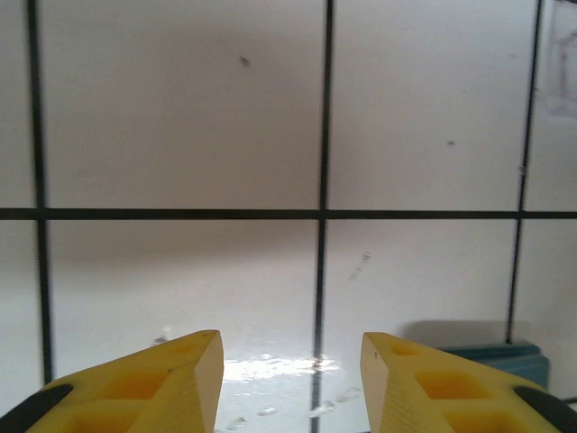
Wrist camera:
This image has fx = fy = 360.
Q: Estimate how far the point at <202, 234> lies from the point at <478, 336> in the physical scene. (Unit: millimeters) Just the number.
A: 138
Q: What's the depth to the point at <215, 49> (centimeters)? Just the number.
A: 12.7
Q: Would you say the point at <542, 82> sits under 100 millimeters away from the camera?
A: No
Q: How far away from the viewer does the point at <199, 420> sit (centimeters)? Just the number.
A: 7.4
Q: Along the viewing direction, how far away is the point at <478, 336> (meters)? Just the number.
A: 0.170
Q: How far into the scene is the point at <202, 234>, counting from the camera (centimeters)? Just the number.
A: 13.2
